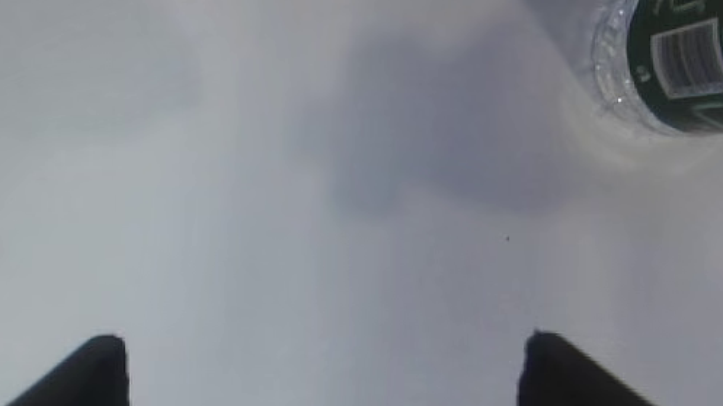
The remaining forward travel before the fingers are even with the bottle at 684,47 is 0.110 m.
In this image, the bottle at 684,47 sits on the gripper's right.
